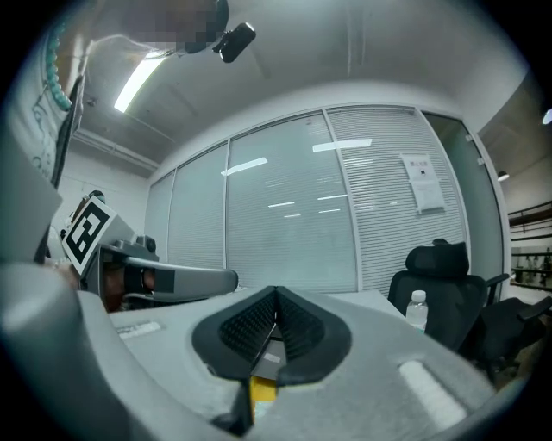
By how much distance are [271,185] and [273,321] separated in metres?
1.126

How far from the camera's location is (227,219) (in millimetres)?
1242

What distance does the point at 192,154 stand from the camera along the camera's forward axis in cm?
164.0

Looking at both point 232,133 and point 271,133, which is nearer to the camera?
point 271,133

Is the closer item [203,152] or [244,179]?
[244,179]

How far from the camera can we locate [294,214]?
40.84 inches

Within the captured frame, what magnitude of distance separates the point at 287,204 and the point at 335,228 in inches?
16.59

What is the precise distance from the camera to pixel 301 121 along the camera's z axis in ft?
3.846

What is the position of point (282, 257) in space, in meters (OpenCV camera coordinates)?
(0.037, 0.290, 1.010)

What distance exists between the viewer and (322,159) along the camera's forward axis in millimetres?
1037

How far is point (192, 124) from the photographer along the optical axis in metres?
1.877

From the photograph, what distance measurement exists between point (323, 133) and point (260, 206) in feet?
3.041

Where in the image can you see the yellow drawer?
[261, 388]

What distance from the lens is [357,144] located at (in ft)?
3.132

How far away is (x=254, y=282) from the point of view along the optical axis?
3.430 ft

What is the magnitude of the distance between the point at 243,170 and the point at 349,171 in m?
1.001

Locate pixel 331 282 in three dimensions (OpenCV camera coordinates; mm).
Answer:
(393, 457, 861)

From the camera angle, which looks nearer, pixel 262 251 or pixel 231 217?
pixel 262 251
